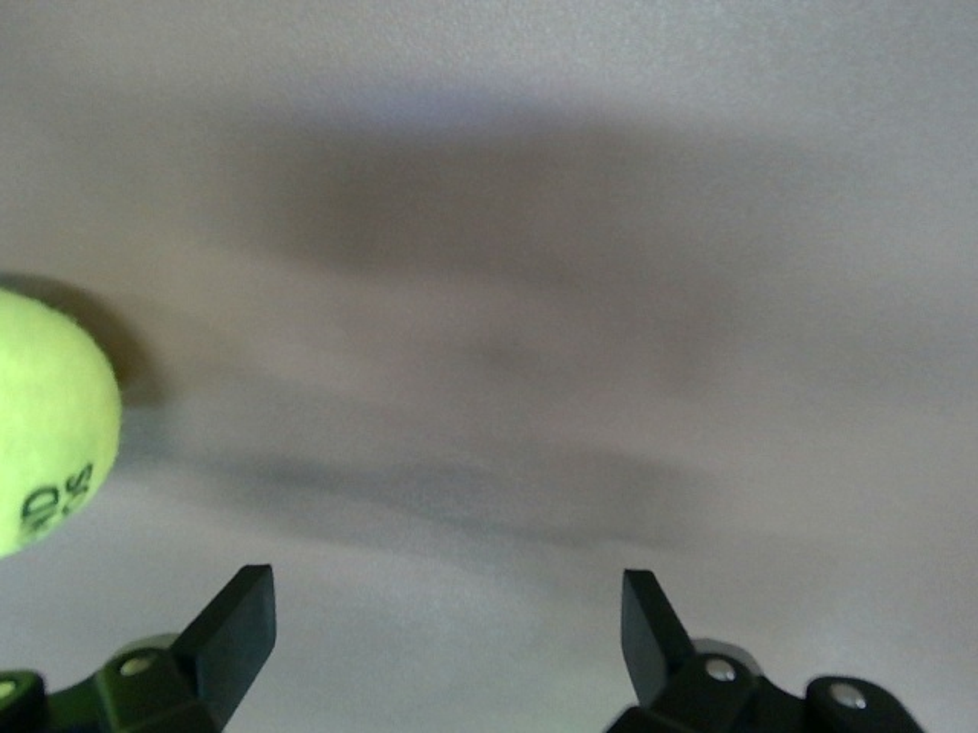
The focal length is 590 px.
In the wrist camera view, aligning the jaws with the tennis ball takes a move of 96 mm left and 56 mm up.
